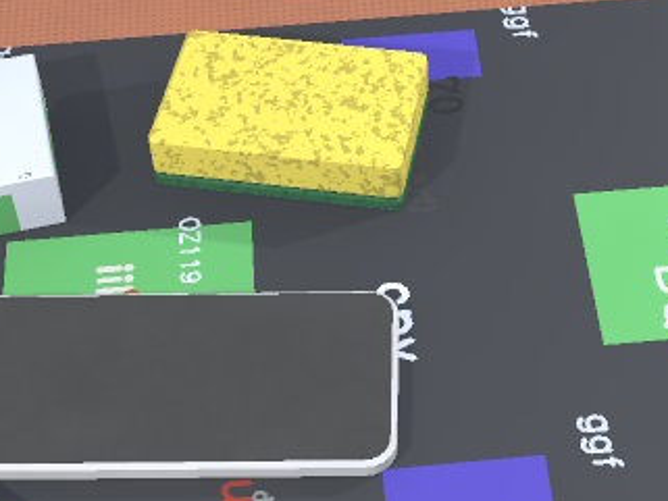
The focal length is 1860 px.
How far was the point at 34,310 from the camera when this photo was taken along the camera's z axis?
2.244ft

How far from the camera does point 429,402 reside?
65.6cm

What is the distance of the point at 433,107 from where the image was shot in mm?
753

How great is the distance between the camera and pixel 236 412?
0.648m

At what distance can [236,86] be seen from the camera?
0.729 meters

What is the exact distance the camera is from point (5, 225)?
2.350 ft

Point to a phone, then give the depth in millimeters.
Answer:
[169, 387], 657 millimeters

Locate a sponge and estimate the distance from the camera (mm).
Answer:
(292, 119), 715 mm

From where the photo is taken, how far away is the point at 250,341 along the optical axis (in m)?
0.668
